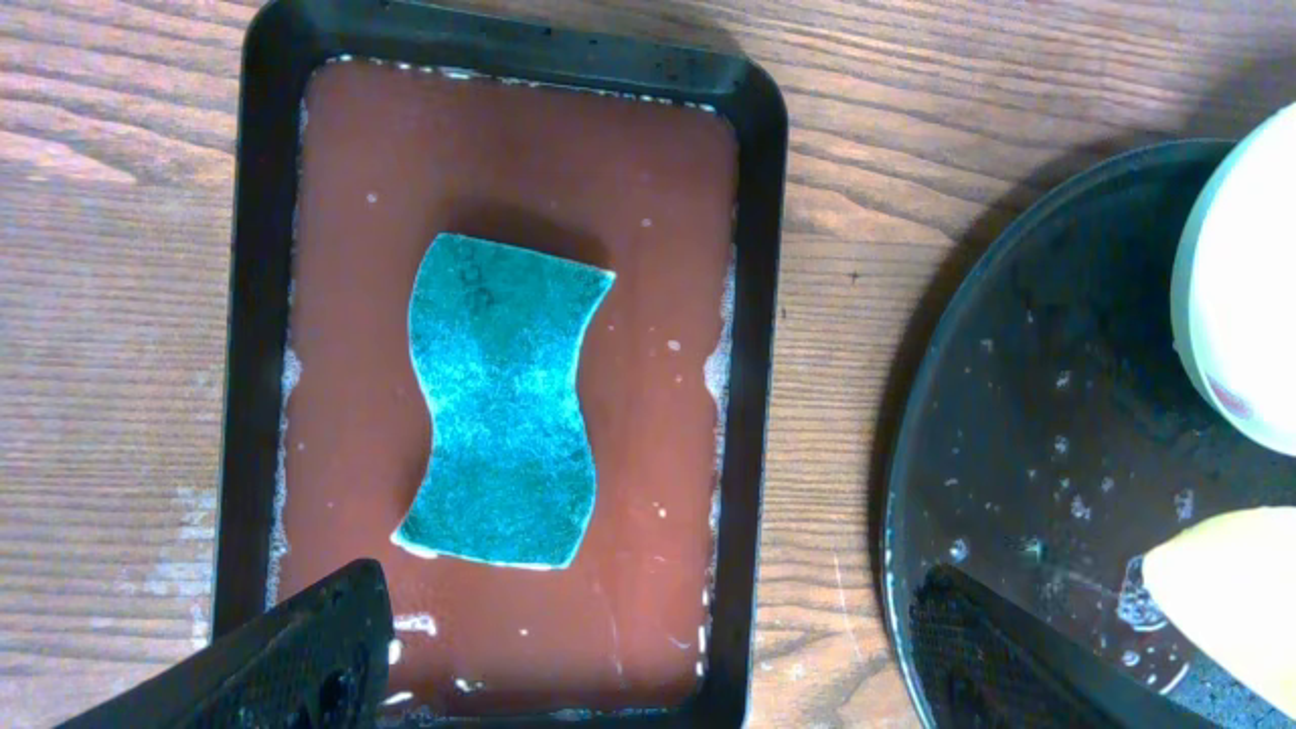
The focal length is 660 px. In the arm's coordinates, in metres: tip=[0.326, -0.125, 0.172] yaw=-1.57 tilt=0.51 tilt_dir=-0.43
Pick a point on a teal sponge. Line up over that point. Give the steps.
Teal sponge: pixel (503, 399)
Where the gripper would land: (554, 457)
Gap right in the image ≈ -0.019 m
Gap up in the image ≈ 0.021 m
Image right, in the arm's axes = (cos(yaw), sin(yaw)) = (cos(-1.57), sin(-1.57)) = (0.001, -1.000)
Image up, in the arm's axes = (-sin(yaw), cos(yaw)) = (1.000, 0.001)
Move = gap right × image right + gap up × image up = -0.019 × (0.001, -1.000) + 0.021 × (1.000, 0.001) = (0.021, 0.019) m
Goal = tip + move = (0.326, -0.125) + (0.021, 0.019) = (0.347, -0.106) m
Distance to move = √(0.021² + 0.019²) = 0.028 m
Lined up before the move (within 0.02 m)? 0.028 ≥ 0.02, so no
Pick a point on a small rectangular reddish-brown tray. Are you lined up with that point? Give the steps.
Small rectangular reddish-brown tray: pixel (345, 183)
Where the gripper would land: (554, 457)
Gap right in the image ≈ -0.078 m
Gap up in the image ≈ 0.102 m
Image right, in the arm's axes = (cos(yaw), sin(yaw)) = (cos(-1.57), sin(-1.57)) = (0.001, -1.000)
Image up, in the arm's axes = (-sin(yaw), cos(yaw)) = (1.000, 0.001)
Move = gap right × image right + gap up × image up = -0.078 × (0.001, -1.000) + 0.102 × (1.000, 0.001) = (0.102, 0.078) m
Goal = tip + move = (0.326, -0.125) + (0.102, 0.078) = (0.428, -0.047) m
Distance to move = √(0.102² + 0.078²) = 0.128 m
Lined up (within 0.02 m)? 0.128 ≥ 0.02, so no
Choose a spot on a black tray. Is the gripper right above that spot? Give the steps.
Black tray: pixel (1013, 406)
Where the gripper would land: (554, 457)
Gap right in the image ≈ 0.217 m
Gap up in the image ≈ 0.017 m
Image right, in the arm's axes = (cos(yaw), sin(yaw)) = (cos(-1.57), sin(-1.57)) = (0.001, -1.000)
Image up, in the arm's axes = (-sin(yaw), cos(yaw)) = (1.000, 0.001)
Move = gap right × image right + gap up × image up = 0.217 × (0.001, -1.000) + 0.017 × (1.000, 0.001) = (0.017, -0.217) m
Goal = tip + move = (0.326, -0.125) + (0.017, -0.217) = (0.343, -0.342) m
Distance to move = √(0.017² + (-0.217)²) = 0.218 m
Lined up (within 0.02 m)? 0.218 ≥ 0.02, so no
